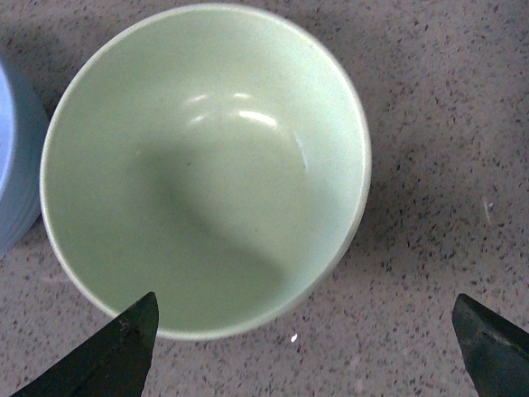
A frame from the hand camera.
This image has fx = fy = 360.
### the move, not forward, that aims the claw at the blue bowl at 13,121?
11.8 cm left and 3.0 cm up, then it's aligned.

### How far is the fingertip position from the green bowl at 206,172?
That's about 11.5 cm.

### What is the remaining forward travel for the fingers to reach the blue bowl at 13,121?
Roughly 7.8 cm.

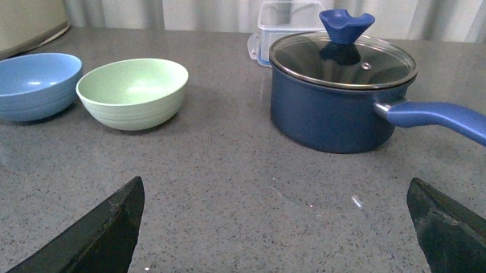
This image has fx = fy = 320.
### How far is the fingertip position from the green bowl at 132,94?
That's about 39.9 cm.

